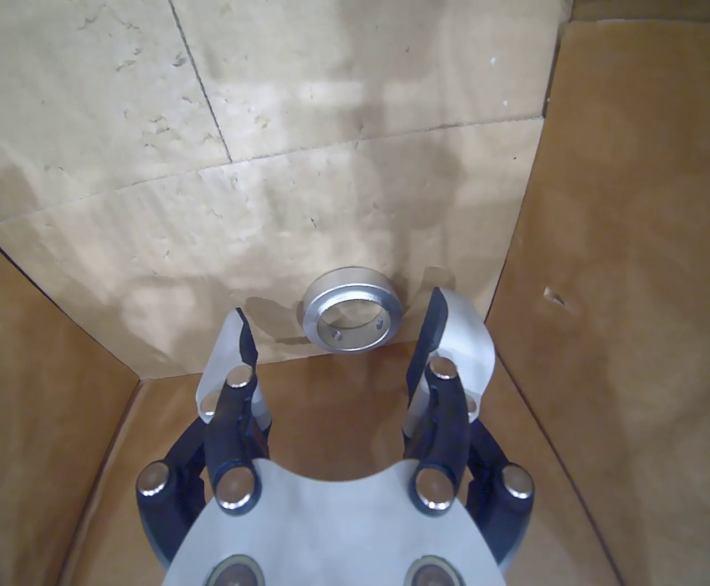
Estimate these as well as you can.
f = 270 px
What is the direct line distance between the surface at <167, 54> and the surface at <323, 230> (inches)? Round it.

3 in

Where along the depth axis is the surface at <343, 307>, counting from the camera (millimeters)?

143 mm

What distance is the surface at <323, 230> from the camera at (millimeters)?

114 mm

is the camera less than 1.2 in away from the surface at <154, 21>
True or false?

False

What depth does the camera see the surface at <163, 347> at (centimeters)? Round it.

15 cm

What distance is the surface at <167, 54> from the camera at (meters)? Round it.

0.07 m

